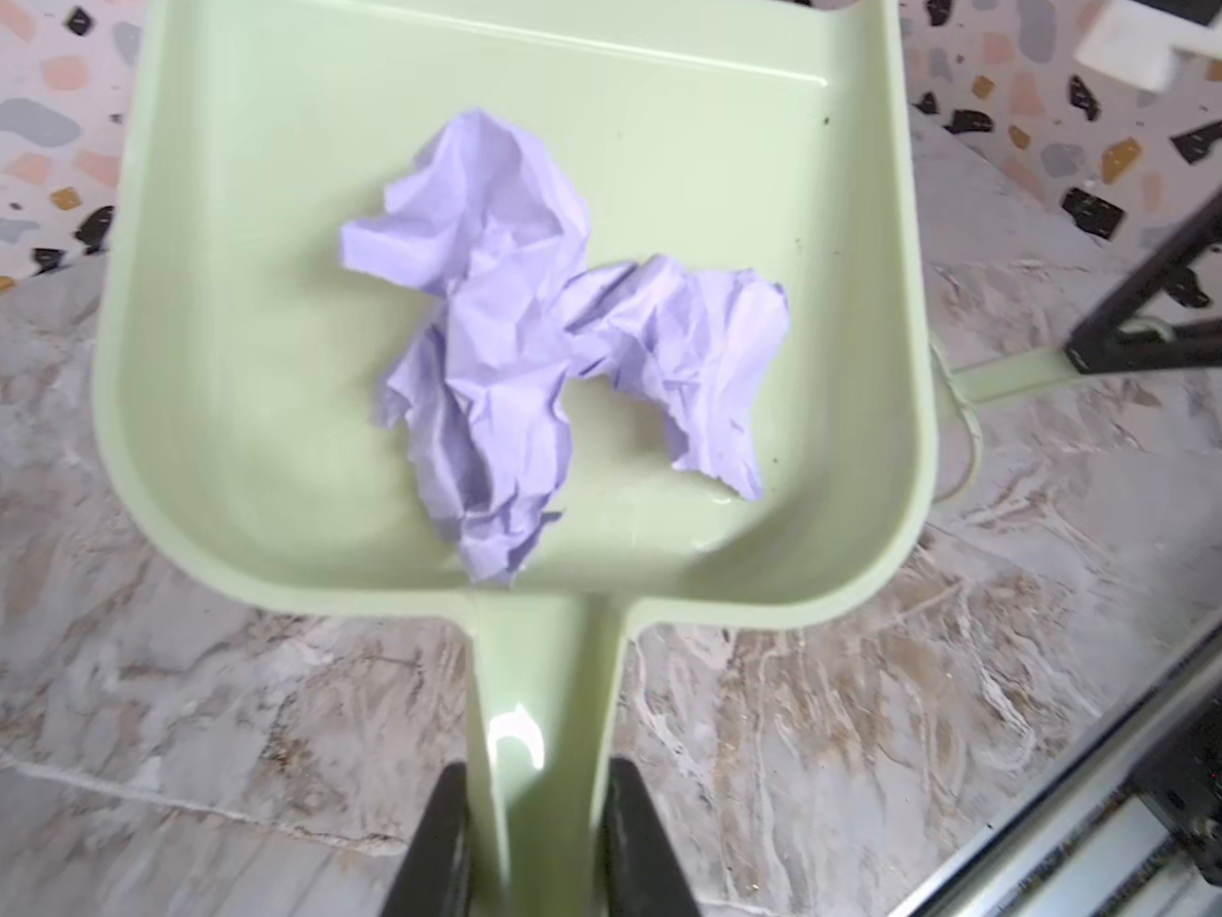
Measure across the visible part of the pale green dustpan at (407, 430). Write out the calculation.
Physical span ≈ 12.3 cm
Opposite edges: (92, 381), (926, 513)
Span in the image = √((926 - 92)² + (513 - 381)²) = 844 px
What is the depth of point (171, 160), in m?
0.110
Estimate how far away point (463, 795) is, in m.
0.080
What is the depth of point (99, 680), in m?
0.422
